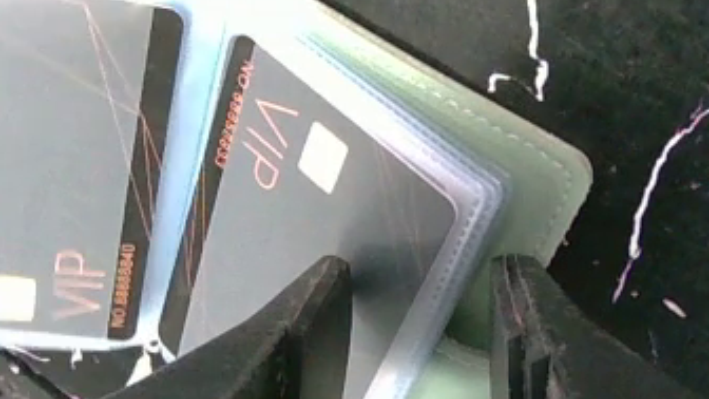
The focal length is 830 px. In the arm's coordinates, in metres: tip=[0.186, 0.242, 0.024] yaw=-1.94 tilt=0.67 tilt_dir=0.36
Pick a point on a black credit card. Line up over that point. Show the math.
Black credit card: pixel (9, 104)
Where the gripper would land: (418, 270)
Offset right in the picture ~ -0.076 m
Offset up in the picture ~ 0.025 m
Picture right, in the arm's axes = (cos(yaw), sin(yaw)) = (cos(-1.94), sin(-1.94)) = (-0.361, -0.933)
Picture up, in the arm's axes = (-sin(yaw), cos(yaw)) = (0.933, -0.361)
Move = offset right * picture right + offset up * picture up = -0.076 * (-0.361, -0.933) + 0.025 * (0.933, -0.361) = (0.051, 0.062) m
Goal = tip + move = (0.186, 0.242) + (0.051, 0.062) = (0.237, 0.304) m
Distance to move = sqrt(0.051**2 + 0.062**2) = 0.080 m
Lined up to begin with (within 0.02 m)? 0.080 >= 0.02, so no
